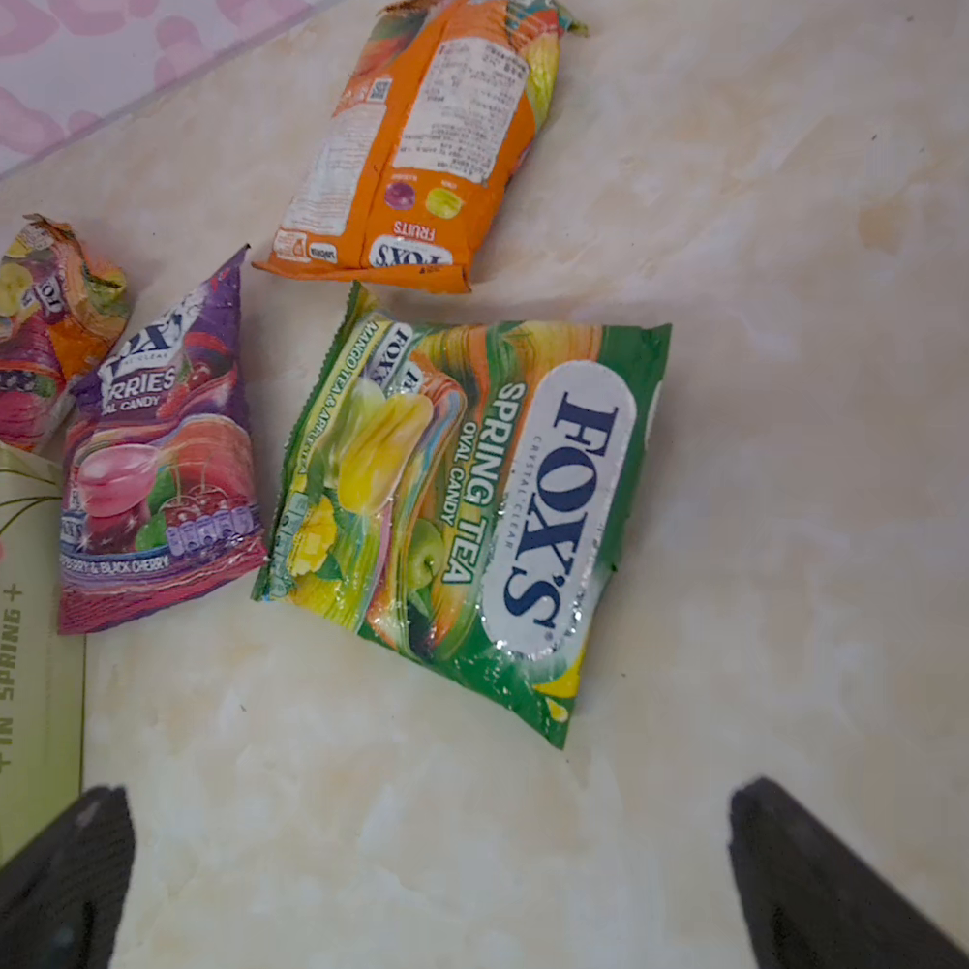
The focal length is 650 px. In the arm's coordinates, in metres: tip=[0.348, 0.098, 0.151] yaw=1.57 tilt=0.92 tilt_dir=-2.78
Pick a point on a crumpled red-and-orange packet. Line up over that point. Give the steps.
Crumpled red-and-orange packet: at (36, 339)
Going straight down, the gripper lands at: (610, 770)
Error right in the image ≈ -0.283 m
Error up in the image ≈ 0.195 m
Image right, in the arm's axes = (cos(yaw), sin(yaw)) = (cos(1.57), sin(1.57)) = (0.001, 1.000)
Image up, in the arm's axes = (-sin(yaw), cos(yaw)) = (-1.000, 0.001)
Move = error right × image right + error up × image up = -0.283 × (0.001, 1.000) + 0.195 × (-1.000, 0.001) = (-0.195, -0.283) m
Goal = tip + move = (0.348, 0.098) + (-0.195, -0.283) = (0.153, -0.185) m
Length of the move = √((-0.195)² + (-0.283)²) = 0.344 m
Lined up to begin with (within 0.02 m)? 0.344 ≥ 0.02, so no
